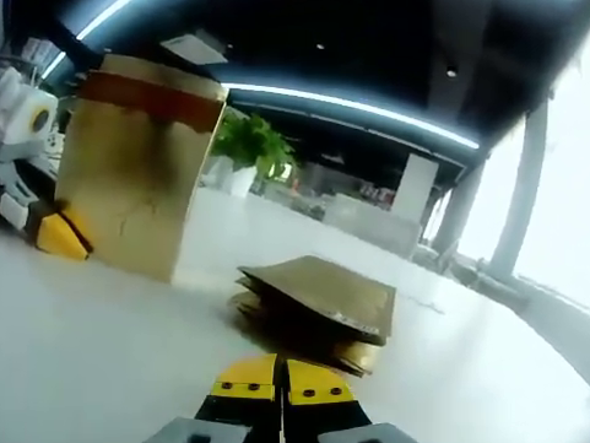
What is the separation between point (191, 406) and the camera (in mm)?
93

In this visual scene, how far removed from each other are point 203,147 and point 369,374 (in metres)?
0.21

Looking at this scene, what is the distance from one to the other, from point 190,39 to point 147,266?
4.26 meters

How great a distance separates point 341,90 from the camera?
3865mm

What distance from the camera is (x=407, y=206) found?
4.82 metres

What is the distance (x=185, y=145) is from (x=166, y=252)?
0.279ft

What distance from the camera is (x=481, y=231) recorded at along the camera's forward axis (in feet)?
9.05

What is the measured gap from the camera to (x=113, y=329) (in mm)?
116

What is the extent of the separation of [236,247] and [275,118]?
5.83 meters

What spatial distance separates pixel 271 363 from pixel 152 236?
0.14 m

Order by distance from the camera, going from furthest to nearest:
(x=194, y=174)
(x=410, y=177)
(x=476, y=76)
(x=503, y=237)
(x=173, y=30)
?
(x=410, y=177)
(x=173, y=30)
(x=476, y=76)
(x=503, y=237)
(x=194, y=174)

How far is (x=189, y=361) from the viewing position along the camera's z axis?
0.12 meters

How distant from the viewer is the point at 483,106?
8.550 feet

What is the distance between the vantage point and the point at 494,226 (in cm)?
248.7

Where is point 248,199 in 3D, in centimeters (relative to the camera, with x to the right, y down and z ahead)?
(-18.2, -8.7, 101.0)

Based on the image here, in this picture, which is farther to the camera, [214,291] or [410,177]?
[410,177]

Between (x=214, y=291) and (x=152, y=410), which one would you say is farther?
(x=214, y=291)

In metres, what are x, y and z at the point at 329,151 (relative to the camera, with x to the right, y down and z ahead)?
(0.807, -1.645, 5.957)

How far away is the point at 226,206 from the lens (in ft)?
2.23

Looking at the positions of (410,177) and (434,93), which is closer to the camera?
(434,93)

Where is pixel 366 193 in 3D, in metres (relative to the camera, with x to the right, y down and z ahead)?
(1.634, -0.655, 5.840)

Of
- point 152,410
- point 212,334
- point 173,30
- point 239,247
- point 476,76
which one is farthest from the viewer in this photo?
point 173,30

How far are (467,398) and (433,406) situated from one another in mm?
56
